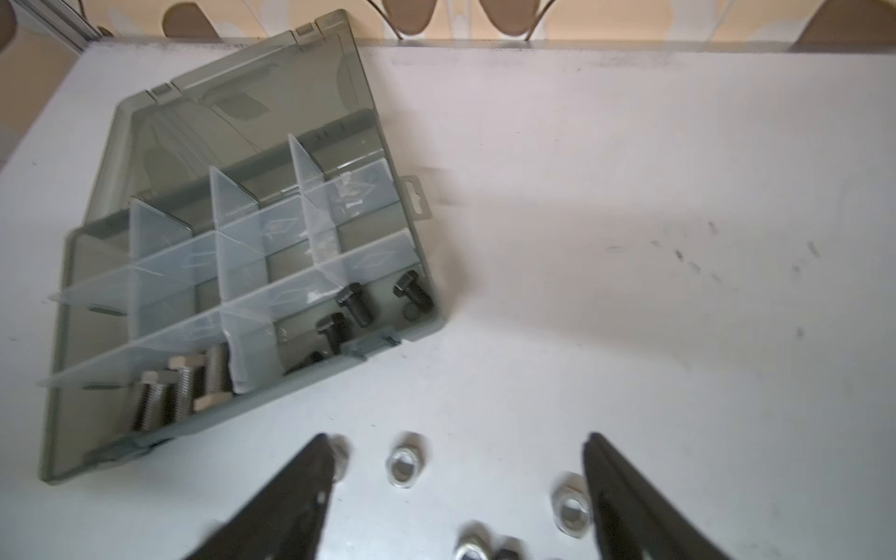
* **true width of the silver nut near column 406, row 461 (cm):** 2.7
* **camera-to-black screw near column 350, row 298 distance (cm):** 26.7
